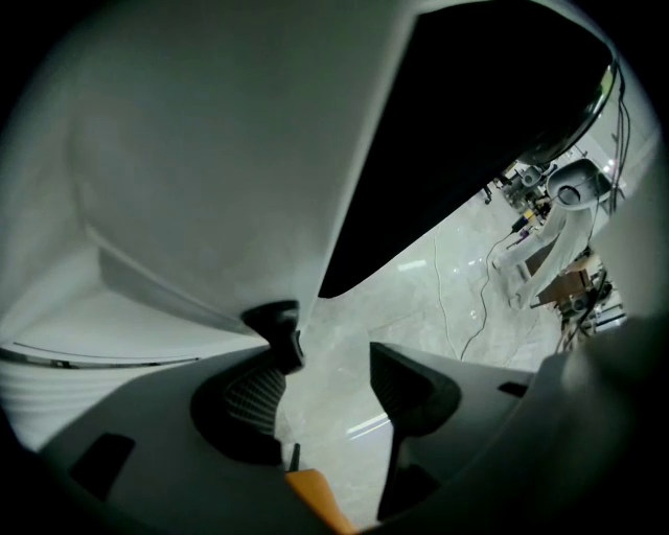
[INFO] distance from camera to the spot at (x=333, y=309): 62.0 centimetres
[INFO] distance from camera to the spot at (x=374, y=296): 66.8 centimetres
[INFO] farther object (the spot at (x=451, y=319) | the spot at (x=344, y=380)): The spot at (x=451, y=319)
